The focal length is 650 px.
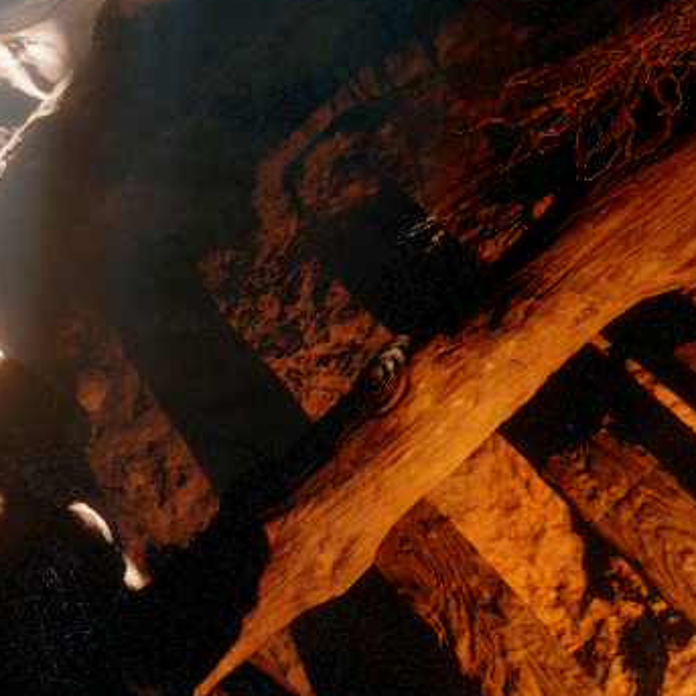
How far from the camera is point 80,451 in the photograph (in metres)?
2.51

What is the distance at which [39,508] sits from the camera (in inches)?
64.1

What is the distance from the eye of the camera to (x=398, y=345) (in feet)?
5.50

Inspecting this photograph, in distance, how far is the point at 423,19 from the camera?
289 centimetres

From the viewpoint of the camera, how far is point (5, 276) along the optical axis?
270 cm

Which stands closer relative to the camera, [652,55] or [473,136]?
[652,55]

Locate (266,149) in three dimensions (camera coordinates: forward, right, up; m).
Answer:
(2.97, -0.37, 0.86)

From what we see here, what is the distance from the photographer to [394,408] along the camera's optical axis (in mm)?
1652

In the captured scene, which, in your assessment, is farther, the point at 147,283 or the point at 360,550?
the point at 147,283

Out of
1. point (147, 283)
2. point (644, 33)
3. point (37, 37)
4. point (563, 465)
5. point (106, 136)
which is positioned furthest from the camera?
point (37, 37)

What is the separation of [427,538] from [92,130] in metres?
2.06

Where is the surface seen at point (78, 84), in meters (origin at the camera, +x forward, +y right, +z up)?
(2.64, -1.09, 1.04)

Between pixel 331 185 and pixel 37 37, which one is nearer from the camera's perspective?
pixel 331 185

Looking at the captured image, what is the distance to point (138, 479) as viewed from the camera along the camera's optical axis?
2.63 meters

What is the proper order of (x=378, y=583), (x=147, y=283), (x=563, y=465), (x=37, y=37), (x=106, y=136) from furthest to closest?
(x=37, y=37) > (x=147, y=283) > (x=106, y=136) > (x=378, y=583) > (x=563, y=465)

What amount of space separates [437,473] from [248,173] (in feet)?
5.86

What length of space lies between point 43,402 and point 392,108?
186 cm

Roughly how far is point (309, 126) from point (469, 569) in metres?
2.03

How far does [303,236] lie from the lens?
284 cm

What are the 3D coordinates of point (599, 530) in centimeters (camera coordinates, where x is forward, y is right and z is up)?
(180, 68, -51)

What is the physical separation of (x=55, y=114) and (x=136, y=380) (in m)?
1.11

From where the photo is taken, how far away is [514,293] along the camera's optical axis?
1.73 meters

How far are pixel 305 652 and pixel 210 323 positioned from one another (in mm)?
1422
